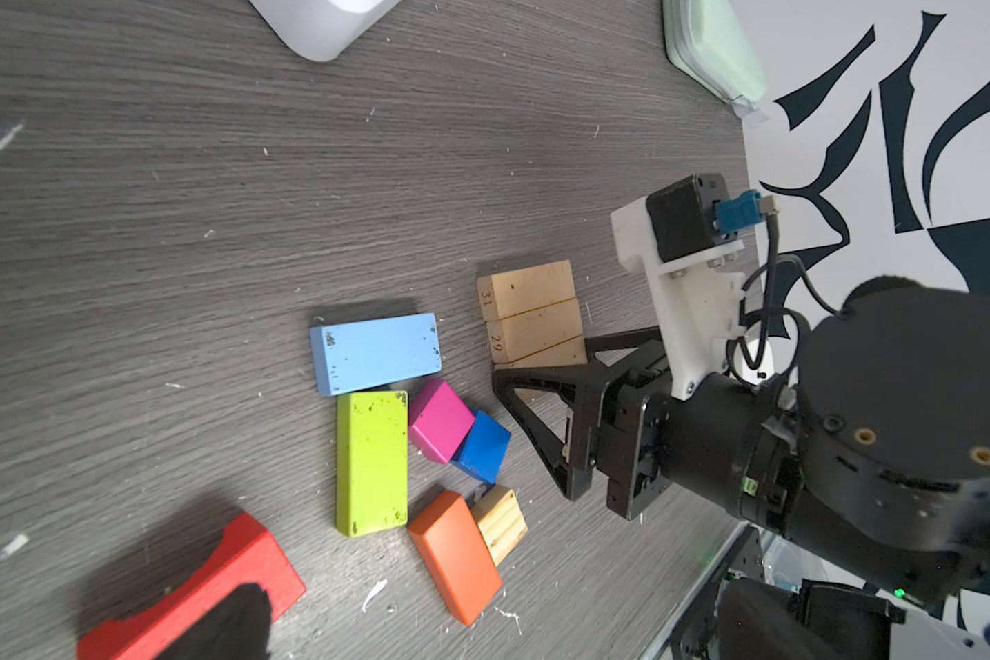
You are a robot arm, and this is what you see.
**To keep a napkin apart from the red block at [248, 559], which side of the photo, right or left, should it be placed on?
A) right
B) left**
A) right

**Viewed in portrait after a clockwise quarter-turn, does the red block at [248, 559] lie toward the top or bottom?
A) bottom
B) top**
B) top

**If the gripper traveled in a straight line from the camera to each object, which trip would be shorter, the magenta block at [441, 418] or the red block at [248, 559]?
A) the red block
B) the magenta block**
A) the red block

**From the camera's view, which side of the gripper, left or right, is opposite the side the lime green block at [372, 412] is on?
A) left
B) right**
B) right

